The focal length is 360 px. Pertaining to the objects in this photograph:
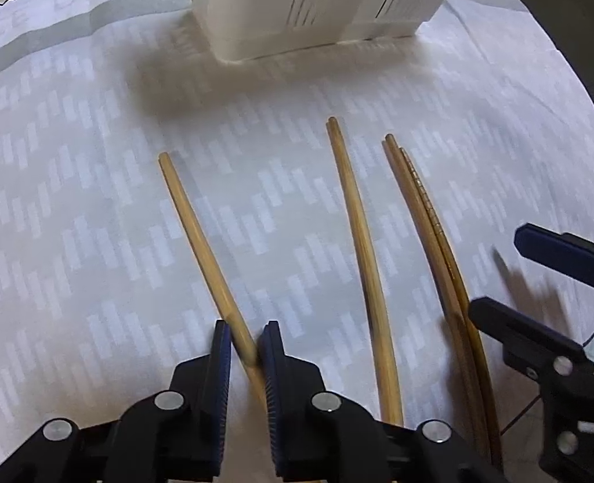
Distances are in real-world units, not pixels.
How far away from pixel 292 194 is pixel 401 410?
0.339 ft

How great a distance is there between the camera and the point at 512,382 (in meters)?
0.15

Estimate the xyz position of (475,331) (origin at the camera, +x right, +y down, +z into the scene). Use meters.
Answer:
(0.087, 0.042, 0.152)

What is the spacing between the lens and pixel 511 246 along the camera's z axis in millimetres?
172

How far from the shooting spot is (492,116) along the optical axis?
19.2 centimetres

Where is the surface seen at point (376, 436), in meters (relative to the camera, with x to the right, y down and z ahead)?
(0.018, 0.041, 0.067)

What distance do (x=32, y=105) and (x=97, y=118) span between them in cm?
3.9

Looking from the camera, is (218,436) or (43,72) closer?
(218,436)

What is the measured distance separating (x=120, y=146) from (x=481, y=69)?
22.8cm

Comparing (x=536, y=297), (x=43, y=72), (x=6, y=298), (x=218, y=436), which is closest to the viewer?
(x=218, y=436)

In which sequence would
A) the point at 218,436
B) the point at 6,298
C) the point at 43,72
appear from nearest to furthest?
the point at 218,436
the point at 6,298
the point at 43,72

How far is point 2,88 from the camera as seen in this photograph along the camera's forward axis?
0.12m

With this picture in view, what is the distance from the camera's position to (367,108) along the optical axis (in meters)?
0.17

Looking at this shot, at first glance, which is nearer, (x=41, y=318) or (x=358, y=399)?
(x=41, y=318)

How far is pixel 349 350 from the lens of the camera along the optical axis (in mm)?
137

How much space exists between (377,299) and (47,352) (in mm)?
134

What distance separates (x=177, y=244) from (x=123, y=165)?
0.04 m

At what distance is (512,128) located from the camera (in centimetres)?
19.5

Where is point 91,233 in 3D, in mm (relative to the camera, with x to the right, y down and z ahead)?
(-78, -3, 121)

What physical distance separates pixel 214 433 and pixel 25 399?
93 millimetres

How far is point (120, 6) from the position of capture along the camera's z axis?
0.487 feet

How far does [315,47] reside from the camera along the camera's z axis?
0.17 meters

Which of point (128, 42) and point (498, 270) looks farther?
point (498, 270)
